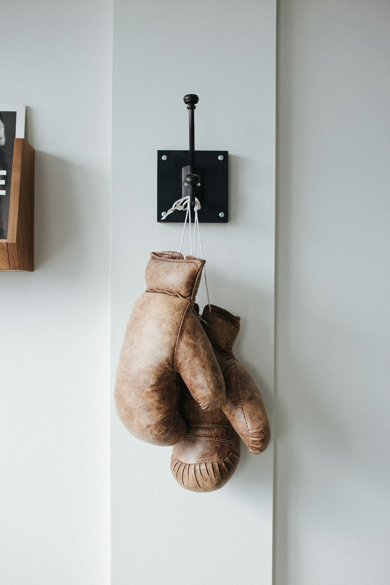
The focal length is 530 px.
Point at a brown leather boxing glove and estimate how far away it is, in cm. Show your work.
Pixel: (166, 352)
Edge pixels: (157, 443), (175, 252)
Size in the image = √((175 − 157)² + (443 − 252)²) = 192 px
Physical size ≈ 25.7 cm
Distance from the camera = focal length × physical size / size in the image = 530 × 25.7 / 192 = 70.9 cm
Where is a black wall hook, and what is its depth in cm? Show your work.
Pixel: (192, 174)
Edge pixels: (190, 93), (192, 204)
Size in the image = √((192 − 190)² + (204 − 93)²) = 111 px
Physical size ≈ 16.2 cm
Distance from the camera = focal length × physical size / size in the image = 530 × 16.2 / 111 = 77.4 cm
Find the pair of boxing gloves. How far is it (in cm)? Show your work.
Pixel: (187, 378)
Edge pixels: (152, 252), (217, 487)
Size in the image = √((217 − 152)² + (487 − 252)²) = 244 px
Physical size ≈ 33.5 cm
Distance from the camera = focal length × physical size / size in the image = 530 × 33.5 / 244 = 72.8 cm
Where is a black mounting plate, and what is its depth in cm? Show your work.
Pixel: (203, 193)
Edge pixels: (157, 172), (227, 196)
Size in the image = √((227 − 157)² + (196 − 172)²) = 74 px
Physical size ≈ 11.8 cm
Distance from the camera = focal length × physical size / size in the image = 530 × 11.8 / 74 = 84.5 cm
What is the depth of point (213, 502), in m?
0.852
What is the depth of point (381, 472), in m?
0.885
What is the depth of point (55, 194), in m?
0.881
